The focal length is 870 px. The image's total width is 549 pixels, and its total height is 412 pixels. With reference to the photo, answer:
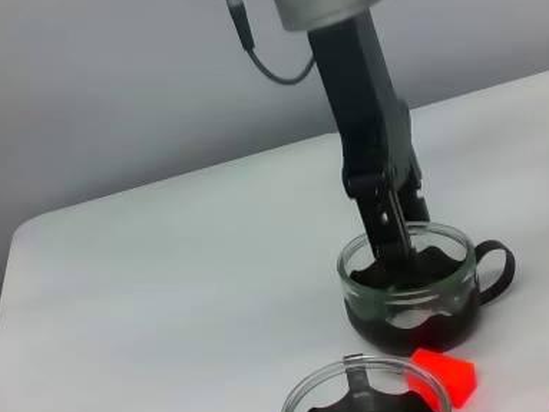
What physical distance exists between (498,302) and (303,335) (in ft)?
0.374

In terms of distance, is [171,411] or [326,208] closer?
[171,411]

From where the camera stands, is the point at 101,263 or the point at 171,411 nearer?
the point at 171,411

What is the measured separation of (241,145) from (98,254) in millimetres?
189

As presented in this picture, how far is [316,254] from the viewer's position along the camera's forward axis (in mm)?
595

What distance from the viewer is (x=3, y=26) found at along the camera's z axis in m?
0.709

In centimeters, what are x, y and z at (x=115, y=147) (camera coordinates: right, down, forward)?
(-14.2, -5.3, 76.9)

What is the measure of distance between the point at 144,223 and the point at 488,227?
271 millimetres

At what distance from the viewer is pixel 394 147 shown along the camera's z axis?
463mm

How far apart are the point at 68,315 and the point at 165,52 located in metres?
0.258

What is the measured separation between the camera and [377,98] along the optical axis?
0.431 metres

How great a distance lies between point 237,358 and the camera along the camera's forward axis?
51.5cm

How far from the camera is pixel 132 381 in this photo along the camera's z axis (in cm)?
51.8

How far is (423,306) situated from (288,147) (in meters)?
0.324

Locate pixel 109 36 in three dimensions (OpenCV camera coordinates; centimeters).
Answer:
(-13.9, -14.3, 72.8)

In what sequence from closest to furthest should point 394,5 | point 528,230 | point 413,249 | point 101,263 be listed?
point 413,249, point 528,230, point 101,263, point 394,5

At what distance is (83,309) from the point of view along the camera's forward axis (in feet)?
1.970

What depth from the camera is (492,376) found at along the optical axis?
0.455m

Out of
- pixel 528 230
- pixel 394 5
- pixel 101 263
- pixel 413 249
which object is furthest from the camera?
pixel 394 5

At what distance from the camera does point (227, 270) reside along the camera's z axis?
0.604 metres

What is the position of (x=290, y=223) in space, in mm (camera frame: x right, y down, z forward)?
(12, 13, 640)

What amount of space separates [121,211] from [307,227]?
17.8 centimetres

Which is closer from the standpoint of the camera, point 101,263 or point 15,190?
point 101,263
